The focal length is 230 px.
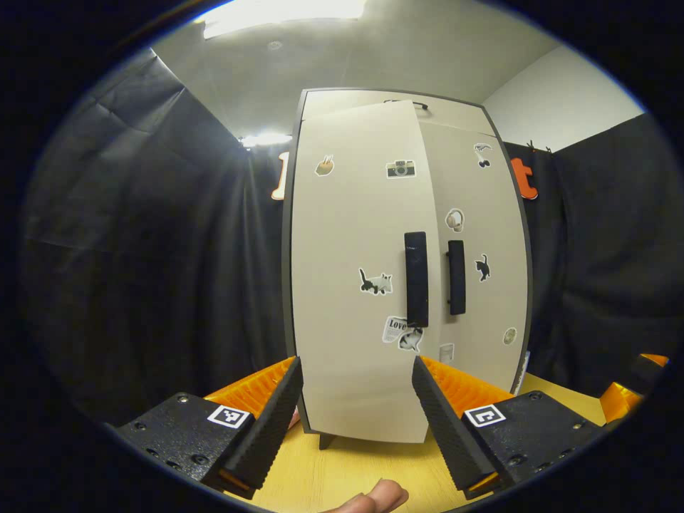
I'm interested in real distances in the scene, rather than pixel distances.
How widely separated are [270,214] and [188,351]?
65.4 centimetres

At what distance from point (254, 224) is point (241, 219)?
6.0 centimetres

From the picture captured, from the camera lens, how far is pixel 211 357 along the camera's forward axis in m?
0.625

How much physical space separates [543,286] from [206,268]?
45.15 inches

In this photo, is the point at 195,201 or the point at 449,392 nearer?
the point at 449,392

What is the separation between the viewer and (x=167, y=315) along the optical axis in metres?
0.461

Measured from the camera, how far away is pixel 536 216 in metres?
0.566

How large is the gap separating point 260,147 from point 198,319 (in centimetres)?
84.3

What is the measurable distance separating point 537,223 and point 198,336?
1215mm

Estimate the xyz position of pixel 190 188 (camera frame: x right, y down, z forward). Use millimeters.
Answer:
(-462, -232, 550)

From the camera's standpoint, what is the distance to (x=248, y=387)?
0.092m

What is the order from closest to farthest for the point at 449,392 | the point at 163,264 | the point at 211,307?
the point at 449,392
the point at 163,264
the point at 211,307

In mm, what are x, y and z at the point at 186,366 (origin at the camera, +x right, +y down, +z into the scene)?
(-474, 367, 484)

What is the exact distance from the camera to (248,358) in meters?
0.764

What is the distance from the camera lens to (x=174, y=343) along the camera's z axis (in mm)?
465

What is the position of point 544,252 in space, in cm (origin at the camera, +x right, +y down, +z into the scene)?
(68.8, -1.8, 54.8)

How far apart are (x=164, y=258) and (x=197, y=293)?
18.8cm

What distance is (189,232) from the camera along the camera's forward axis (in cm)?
57.5

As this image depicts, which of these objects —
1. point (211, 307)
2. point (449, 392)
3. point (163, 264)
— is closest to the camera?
point (449, 392)

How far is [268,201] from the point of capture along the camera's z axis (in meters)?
0.884

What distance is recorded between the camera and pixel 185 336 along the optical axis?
520mm

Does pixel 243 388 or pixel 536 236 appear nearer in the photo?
pixel 243 388
